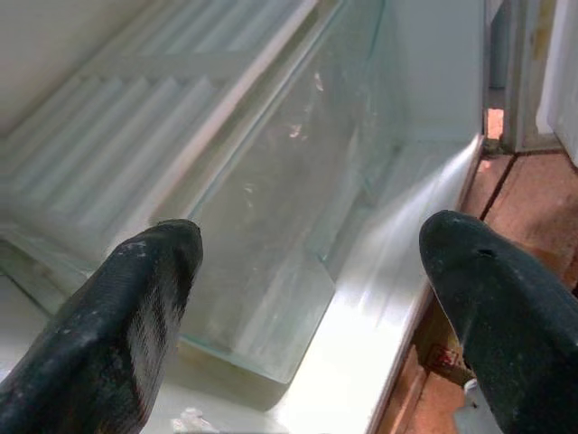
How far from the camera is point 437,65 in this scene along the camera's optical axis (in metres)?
0.388

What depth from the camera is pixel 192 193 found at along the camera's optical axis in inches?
8.90

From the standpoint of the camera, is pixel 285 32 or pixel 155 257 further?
pixel 285 32

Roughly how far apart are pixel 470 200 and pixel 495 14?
0.206 meters

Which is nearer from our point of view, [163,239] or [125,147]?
[163,239]

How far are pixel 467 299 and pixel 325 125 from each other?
0.269m

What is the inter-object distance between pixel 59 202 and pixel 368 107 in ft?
0.948

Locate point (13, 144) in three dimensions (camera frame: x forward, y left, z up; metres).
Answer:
(0.326, 0.249, 0.063)

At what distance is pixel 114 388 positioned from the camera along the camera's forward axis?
0.060 m

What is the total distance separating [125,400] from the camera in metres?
0.064

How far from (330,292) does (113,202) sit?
0.241 meters

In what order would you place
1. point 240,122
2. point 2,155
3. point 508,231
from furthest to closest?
point 508,231
point 2,155
point 240,122

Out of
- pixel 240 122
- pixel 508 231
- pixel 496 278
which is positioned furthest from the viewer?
pixel 508 231

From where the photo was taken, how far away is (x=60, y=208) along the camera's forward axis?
24.3cm

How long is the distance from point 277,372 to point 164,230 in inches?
12.23

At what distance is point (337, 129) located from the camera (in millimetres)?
346

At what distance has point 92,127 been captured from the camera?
28.8 cm

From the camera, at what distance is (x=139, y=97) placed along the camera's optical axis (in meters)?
0.288

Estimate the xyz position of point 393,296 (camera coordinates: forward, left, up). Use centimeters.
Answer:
(36.7, -10.0, -8.0)

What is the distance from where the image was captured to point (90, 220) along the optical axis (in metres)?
0.224

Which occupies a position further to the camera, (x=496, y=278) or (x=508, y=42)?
(x=508, y=42)

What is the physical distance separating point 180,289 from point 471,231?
0.216 ft

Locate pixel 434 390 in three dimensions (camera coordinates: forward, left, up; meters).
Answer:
(0.455, -0.177, -0.217)
